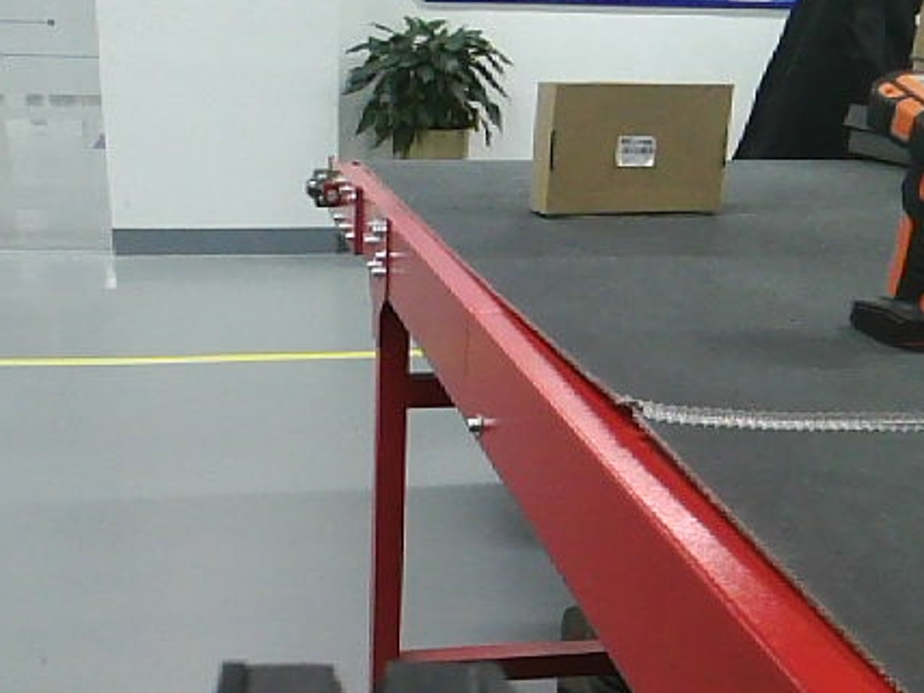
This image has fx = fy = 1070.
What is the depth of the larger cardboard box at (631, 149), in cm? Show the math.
Actual span ≈ 23.0 cm
Edge pixels: (535, 148), (725, 151)
Span in the image = √((725 - 535)² + (151 - 148)²) = 190 px
Distance from the camera = focal length · actual span / span in the image = 1070 · 23.0 / 190 = 129.5 cm
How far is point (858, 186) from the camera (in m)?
1.49
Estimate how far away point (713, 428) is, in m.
0.62
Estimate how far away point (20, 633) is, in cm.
173.9
